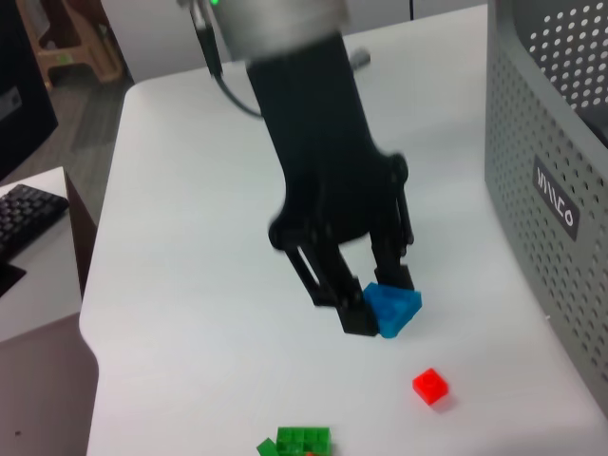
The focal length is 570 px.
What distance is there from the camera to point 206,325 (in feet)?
1.43

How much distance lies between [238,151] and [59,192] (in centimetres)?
50.3

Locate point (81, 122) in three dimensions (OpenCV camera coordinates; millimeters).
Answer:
(-897, -430, 2282)

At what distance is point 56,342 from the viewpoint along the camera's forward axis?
77.0cm

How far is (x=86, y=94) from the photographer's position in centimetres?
244.3

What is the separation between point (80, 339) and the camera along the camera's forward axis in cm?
78.1

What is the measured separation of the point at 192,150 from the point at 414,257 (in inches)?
11.23

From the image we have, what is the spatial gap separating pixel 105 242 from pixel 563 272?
0.39 m

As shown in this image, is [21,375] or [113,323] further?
[21,375]

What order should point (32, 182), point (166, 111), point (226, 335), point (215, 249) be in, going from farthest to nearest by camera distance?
point (32, 182)
point (166, 111)
point (215, 249)
point (226, 335)

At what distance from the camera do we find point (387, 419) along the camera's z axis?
356 mm

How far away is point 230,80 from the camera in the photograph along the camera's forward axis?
0.71 m

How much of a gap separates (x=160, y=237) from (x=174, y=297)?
0.08m

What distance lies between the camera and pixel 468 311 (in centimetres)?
40.3

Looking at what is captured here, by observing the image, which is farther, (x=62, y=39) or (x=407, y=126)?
(x=62, y=39)

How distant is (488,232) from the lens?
0.45m

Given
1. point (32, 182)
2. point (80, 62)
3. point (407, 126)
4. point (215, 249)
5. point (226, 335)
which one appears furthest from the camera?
point (80, 62)

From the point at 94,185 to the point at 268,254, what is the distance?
5.380 feet

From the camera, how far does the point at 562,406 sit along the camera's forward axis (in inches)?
13.53

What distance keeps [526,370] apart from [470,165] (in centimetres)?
21.1

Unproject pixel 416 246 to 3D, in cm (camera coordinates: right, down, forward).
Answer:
(8.5, 1.2, 45.6)

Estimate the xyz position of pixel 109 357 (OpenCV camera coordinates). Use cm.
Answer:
(-14.8, 9.4, 43.0)

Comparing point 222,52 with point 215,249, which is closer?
point 215,249
